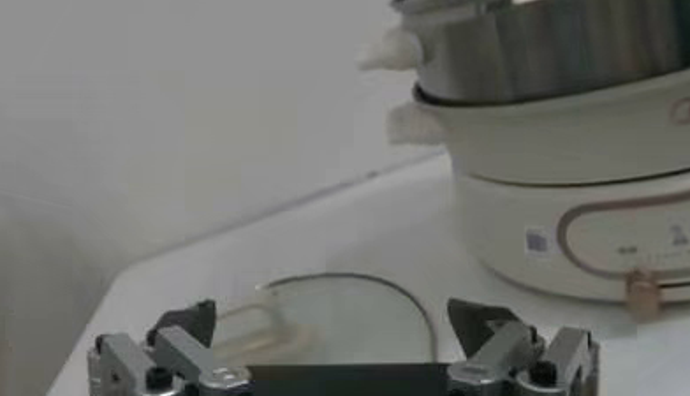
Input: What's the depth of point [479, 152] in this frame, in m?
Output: 0.403 m.
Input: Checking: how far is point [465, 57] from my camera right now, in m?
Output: 0.369 m.
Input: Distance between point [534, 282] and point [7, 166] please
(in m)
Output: 0.677 m.
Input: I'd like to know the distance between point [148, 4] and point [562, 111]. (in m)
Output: 0.544 m.
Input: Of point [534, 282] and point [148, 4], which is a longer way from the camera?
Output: Point [148, 4].
